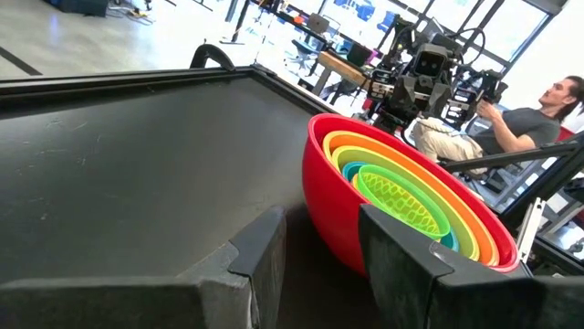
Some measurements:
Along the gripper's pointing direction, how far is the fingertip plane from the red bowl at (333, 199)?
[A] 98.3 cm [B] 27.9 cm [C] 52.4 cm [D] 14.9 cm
D
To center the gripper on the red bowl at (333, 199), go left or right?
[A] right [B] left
A
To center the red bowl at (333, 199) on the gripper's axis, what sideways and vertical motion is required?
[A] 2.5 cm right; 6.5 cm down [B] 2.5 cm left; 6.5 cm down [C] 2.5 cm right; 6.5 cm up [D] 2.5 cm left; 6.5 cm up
A
